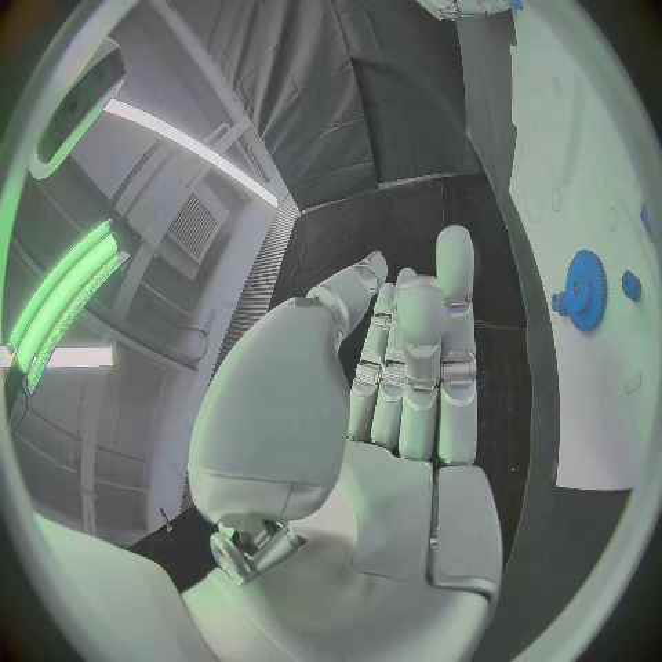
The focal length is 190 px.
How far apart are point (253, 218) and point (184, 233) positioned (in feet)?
2.387

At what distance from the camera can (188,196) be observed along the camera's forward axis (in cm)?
98.3

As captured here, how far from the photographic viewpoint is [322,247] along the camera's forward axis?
3.512 feet

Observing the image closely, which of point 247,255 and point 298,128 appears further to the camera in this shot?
point 247,255

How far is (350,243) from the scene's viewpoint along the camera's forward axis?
978 millimetres

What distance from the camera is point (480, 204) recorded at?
2.295ft

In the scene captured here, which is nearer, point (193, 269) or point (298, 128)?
point (298, 128)

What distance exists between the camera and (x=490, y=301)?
1.965ft

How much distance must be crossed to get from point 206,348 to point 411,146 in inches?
73.07

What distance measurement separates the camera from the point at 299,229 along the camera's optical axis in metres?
1.247

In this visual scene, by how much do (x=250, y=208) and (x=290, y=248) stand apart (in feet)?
3.297

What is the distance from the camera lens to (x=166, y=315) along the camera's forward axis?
3.940 feet

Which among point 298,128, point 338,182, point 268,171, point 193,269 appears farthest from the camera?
point 268,171

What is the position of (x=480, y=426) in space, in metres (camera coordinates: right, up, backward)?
(0.533, -0.278, -0.528)

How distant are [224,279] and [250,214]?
65.9cm

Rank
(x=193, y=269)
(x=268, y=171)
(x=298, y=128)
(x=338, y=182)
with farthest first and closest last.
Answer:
1. (x=268, y=171)
2. (x=193, y=269)
3. (x=338, y=182)
4. (x=298, y=128)

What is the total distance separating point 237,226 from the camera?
164.3 centimetres

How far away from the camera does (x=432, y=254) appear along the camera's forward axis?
0.740 meters

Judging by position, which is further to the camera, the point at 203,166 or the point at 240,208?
the point at 240,208

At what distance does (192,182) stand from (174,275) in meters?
0.647

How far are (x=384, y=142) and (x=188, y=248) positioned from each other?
5.365ft

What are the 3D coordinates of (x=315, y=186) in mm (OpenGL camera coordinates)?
(-129, 781, -1119)

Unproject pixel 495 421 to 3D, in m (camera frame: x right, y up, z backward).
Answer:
(0.596, -0.265, -0.511)
